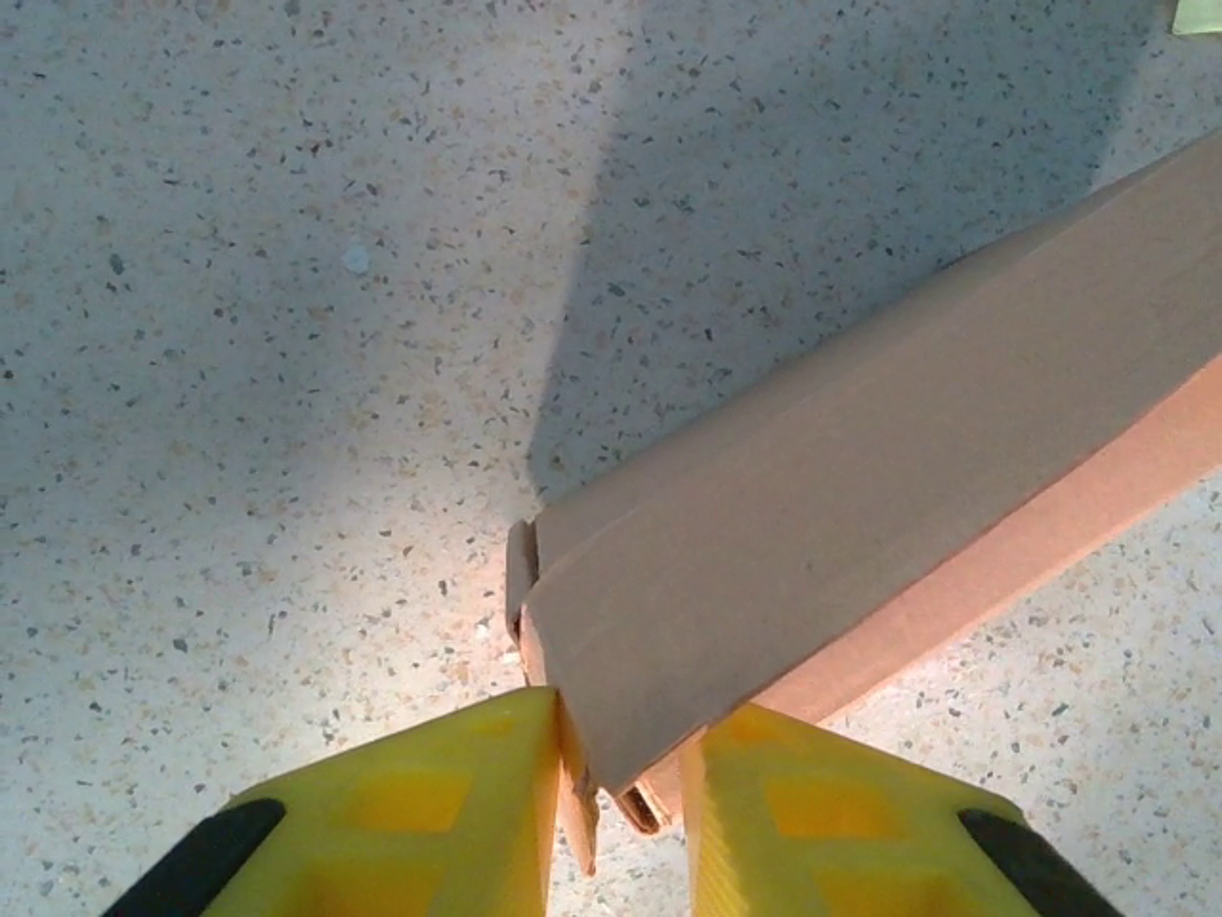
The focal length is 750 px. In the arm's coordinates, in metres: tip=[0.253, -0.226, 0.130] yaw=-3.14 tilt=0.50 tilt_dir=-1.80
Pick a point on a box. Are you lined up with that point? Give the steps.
Box: pixel (927, 467)
Where the gripper would land: (621, 730)
Error right in the image ≈ 0.038 m
Error up in the image ≈ 0.033 m
Image right, in the arm's axes = (cos(yaw), sin(yaw)) = (cos(-3.14), sin(-3.14)) = (-1.000, -0.002)
Image up, in the arm's axes = (-sin(yaw), cos(yaw)) = (0.002, -1.000)
Move = error right × image right + error up × image up = 0.038 × (-1.000, -0.002) + 0.033 × (0.002, -1.000) = (-0.038, -0.033) m
Goal = tip + move = (0.253, -0.226) + (-0.038, -0.033) = (0.215, -0.259) m
Distance to move = √((-0.038)² + (-0.033)²) = 0.050 m
Lined up (within 0.02 m)? 0.050 ≥ 0.02, so no
